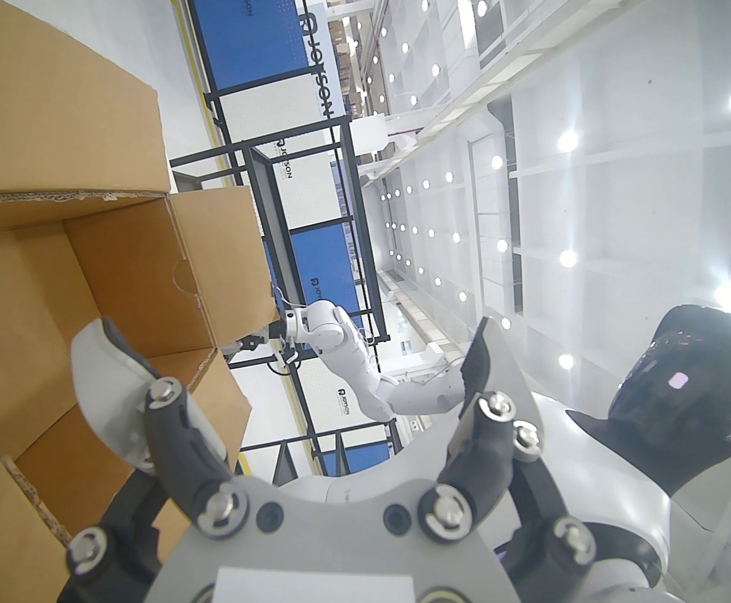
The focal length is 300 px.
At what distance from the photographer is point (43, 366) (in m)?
0.284

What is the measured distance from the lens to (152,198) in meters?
0.349

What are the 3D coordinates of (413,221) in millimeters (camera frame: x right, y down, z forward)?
(1197, -2009, 7682)

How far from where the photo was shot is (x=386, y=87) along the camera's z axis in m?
6.653

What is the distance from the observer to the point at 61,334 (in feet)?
1.034

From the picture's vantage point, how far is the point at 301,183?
9.660 feet

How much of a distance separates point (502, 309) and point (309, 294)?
4644mm

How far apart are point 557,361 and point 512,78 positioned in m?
4.927

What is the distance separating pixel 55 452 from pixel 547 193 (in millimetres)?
6280

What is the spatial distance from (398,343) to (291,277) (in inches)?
229.58

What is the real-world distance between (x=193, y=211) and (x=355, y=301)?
2.981 meters

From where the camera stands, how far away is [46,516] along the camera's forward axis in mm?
141

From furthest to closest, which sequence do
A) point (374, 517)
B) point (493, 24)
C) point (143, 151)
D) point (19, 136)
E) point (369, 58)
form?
point (369, 58) → point (493, 24) → point (143, 151) → point (19, 136) → point (374, 517)

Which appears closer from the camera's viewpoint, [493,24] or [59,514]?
[59,514]

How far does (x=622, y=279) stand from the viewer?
4.445m

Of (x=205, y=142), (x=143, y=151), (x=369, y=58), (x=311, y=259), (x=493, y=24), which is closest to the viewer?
(x=143, y=151)

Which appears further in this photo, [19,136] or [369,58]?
[369,58]

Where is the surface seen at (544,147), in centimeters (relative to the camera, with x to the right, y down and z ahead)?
(291.7, -251.4, 505.4)

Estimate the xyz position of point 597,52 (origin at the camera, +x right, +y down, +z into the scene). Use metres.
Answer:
(3.149, -3.361, 4.017)

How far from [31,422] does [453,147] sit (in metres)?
7.468

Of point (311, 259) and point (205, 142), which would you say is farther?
point (311, 259)

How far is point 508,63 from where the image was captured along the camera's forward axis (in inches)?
180.03

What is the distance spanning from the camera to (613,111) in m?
4.063
